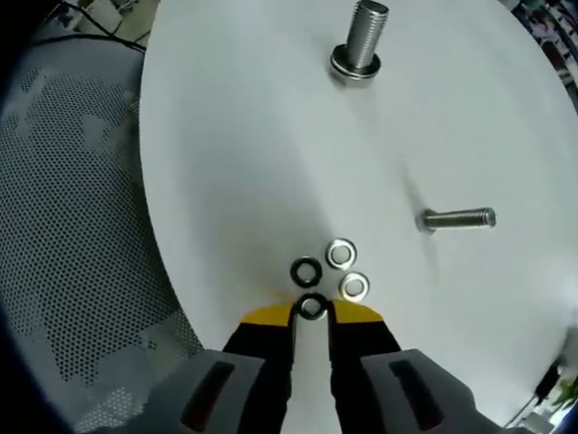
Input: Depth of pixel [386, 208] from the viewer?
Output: The depth of pixel [386, 208] is 0.124 meters.
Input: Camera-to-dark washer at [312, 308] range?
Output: Looking through the camera, the dark washer at [312, 308] is about 0.123 meters away.
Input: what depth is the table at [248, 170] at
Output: The range from the camera to the table at [248, 170] is 0.130 meters.
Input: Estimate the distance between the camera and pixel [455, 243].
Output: The camera sees pixel [455, 243] at a depth of 0.119 meters.
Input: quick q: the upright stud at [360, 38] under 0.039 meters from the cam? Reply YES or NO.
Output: NO
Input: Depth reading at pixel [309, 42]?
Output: The distance between the camera and pixel [309, 42] comes out to 0.134 meters.
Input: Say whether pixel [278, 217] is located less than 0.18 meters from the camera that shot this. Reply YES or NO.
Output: YES
